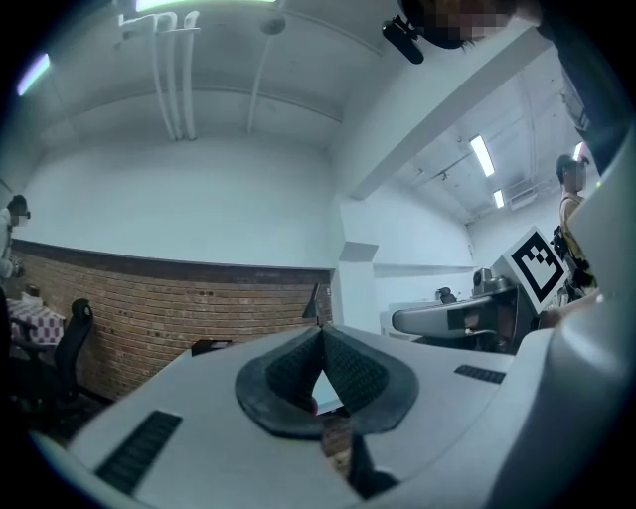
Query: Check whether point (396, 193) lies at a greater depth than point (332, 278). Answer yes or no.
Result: yes
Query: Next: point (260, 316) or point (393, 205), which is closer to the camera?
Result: Point (260, 316), by the look of it.
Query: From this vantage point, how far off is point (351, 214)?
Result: That's 4.6 ft.
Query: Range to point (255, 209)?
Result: 4.1 ft, roughly.
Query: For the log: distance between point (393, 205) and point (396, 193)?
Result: Best guess: 1.2 ft.
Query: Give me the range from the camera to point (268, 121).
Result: Close to 4.7 ft.
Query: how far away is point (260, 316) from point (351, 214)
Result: About 4.0 ft.
